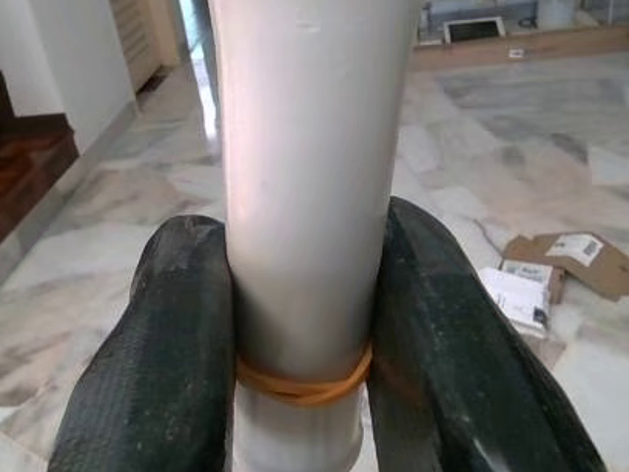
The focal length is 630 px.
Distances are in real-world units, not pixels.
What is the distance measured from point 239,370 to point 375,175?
3.3 centimetres

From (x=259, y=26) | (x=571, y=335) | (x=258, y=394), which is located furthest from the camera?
(x=571, y=335)

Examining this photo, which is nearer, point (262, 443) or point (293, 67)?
point (293, 67)

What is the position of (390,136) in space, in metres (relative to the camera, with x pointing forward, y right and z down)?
(0.074, 0.009, -0.012)

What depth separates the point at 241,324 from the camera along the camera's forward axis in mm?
83

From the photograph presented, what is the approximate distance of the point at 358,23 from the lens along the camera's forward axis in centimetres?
6.3

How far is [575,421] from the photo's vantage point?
7.0 centimetres

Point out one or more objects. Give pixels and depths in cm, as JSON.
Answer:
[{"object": "broom handle", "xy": [299, 145], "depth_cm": 6.9}]

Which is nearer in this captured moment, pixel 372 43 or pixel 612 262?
pixel 372 43

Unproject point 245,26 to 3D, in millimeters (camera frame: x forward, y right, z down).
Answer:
(64, -7, -22)

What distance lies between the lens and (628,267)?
4.329 ft

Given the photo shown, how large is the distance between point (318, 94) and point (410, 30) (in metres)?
0.01

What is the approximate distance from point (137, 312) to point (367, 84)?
36mm

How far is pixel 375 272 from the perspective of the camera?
0.08 m

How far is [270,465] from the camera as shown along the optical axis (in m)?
0.10

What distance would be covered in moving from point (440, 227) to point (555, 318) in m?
1.23

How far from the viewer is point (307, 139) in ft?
0.22

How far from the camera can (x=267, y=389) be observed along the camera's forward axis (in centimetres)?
8.7
